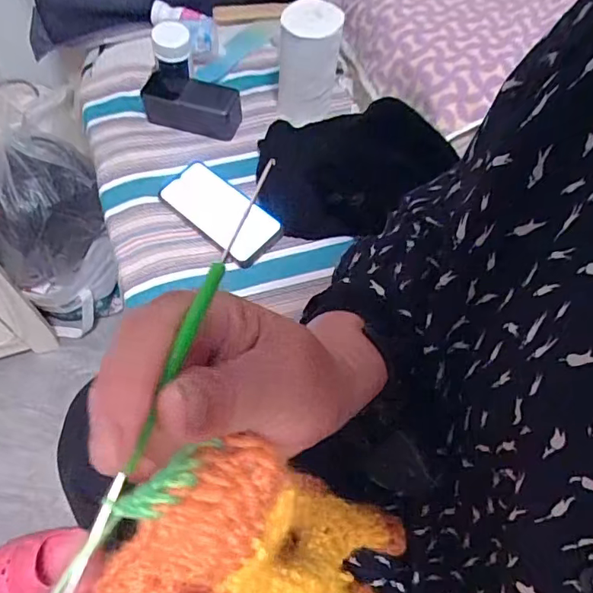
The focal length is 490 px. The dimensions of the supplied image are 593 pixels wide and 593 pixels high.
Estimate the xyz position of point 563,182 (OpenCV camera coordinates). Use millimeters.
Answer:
(114, -49, 218)

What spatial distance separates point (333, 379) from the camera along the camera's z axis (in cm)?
20.5

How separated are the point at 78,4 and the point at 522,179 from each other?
0.896m

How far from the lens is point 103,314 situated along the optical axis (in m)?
1.150

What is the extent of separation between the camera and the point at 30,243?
82.6 cm

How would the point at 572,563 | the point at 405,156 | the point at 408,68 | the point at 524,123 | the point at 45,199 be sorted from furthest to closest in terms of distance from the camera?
the point at 45,199
the point at 408,68
the point at 405,156
the point at 524,123
the point at 572,563

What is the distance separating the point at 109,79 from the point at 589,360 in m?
0.831

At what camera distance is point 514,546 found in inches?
8.13

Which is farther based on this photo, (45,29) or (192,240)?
(45,29)

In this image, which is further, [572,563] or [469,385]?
[469,385]

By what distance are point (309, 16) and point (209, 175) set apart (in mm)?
256

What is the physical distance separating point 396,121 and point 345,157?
7.6 cm

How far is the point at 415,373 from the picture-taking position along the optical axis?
0.941ft

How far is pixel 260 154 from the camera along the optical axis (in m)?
0.699

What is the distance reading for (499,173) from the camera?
0.227m

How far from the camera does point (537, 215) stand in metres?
0.228

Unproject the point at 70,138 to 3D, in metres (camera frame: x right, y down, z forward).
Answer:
(-0.426, -0.295, 0.941)

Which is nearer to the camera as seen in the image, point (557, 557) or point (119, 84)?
point (557, 557)

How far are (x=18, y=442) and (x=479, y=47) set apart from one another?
3.621 ft

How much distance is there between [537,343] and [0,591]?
102.2 centimetres

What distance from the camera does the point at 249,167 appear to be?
2.285 ft

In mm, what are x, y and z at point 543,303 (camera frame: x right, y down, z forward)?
(104, 3, 210)

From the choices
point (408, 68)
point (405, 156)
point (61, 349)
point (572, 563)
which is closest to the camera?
point (572, 563)
